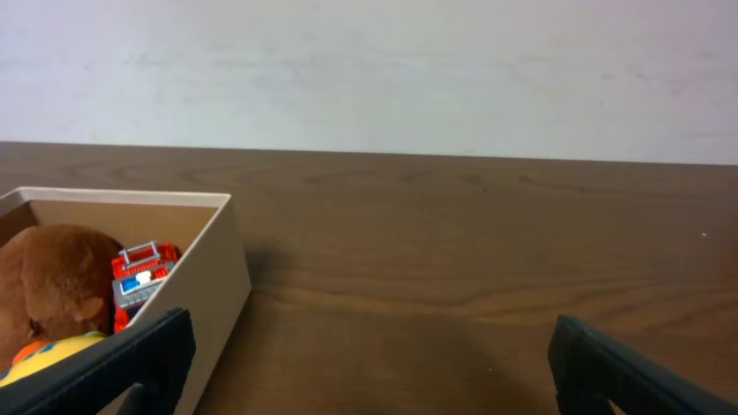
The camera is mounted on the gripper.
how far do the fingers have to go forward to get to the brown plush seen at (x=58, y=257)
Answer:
Around 14.8 centimetres forward.
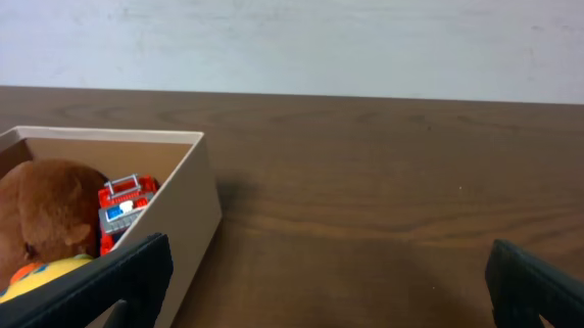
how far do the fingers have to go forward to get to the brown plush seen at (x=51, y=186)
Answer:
Around 14.9 centimetres forward.
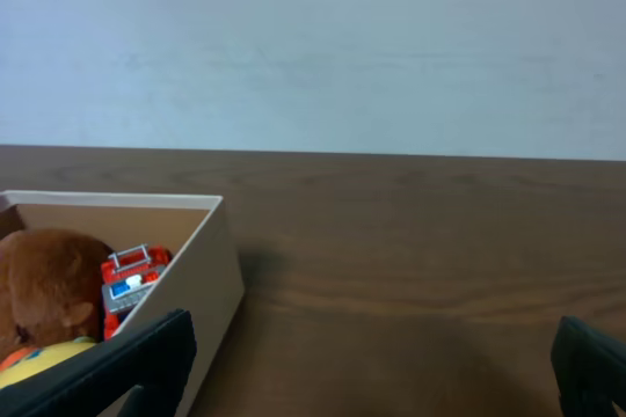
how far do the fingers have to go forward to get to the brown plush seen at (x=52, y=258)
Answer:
Around 14.8 centimetres forward.
